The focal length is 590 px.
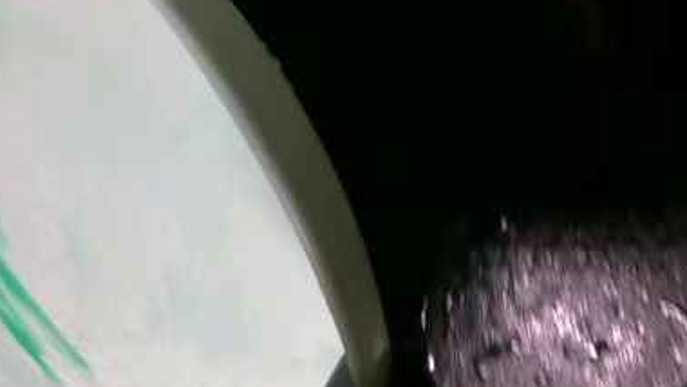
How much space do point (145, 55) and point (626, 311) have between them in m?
0.097

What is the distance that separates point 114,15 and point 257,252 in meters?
0.049

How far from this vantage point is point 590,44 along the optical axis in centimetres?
9.0

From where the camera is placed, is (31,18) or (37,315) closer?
(31,18)

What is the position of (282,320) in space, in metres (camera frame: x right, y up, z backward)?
(-0.011, -0.024, -0.113)

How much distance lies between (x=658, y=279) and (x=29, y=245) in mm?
136

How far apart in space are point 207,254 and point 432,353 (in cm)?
5.2

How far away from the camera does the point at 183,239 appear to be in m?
0.120

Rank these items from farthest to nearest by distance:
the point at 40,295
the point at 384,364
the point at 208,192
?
the point at 40,295
the point at 208,192
the point at 384,364

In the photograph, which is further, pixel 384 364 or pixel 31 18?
pixel 31 18

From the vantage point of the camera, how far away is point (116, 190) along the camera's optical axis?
12.3 centimetres

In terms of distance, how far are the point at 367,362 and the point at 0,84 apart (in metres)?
0.097

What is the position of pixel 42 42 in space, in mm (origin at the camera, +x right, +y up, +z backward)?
(-57, 29, -114)

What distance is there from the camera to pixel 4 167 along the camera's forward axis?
0.443 ft

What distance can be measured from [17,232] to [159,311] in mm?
42

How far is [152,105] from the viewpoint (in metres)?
0.108

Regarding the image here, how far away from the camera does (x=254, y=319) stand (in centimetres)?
11.8

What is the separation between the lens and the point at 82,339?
149mm

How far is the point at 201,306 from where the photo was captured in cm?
12.4

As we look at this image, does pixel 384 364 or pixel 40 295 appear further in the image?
pixel 40 295

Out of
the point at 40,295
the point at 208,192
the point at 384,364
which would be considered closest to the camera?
the point at 384,364

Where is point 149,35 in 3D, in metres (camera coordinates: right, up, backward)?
(-0.033, 0.027, -0.101)

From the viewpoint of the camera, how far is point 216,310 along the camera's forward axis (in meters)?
0.123
